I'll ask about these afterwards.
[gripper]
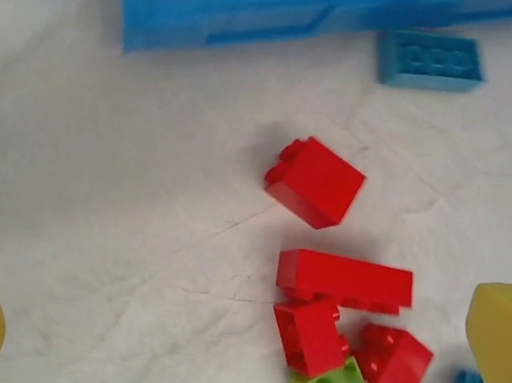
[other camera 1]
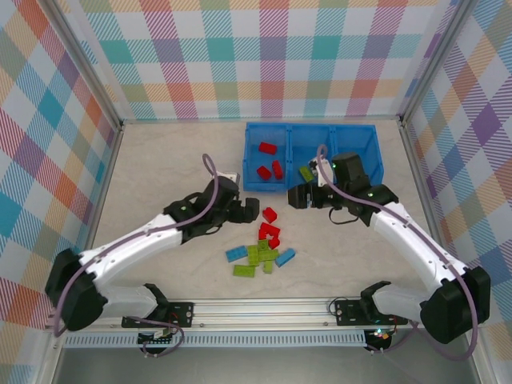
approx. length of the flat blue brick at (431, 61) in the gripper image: 68 mm.
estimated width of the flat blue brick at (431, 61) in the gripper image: 37 mm.
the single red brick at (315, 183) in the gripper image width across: 49 mm.
